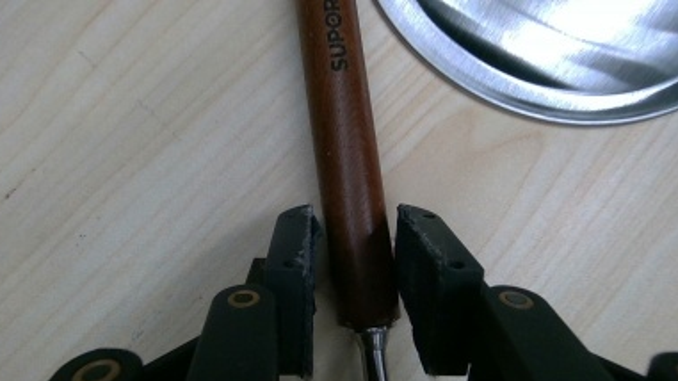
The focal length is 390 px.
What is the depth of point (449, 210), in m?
0.118
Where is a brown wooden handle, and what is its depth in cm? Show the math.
Location: (349, 177)
Endpoints: (318, 166), (378, 158)
Size in pixels = √((378 - 318)² + (166 - 158)²) = 61 px
Actual size ≈ 1.6 cm
Depth = focal length · actual size / size in pixels = 390 · 1.6 / 61 = 10.2 cm
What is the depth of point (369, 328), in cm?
9.1
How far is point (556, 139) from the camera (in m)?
0.120
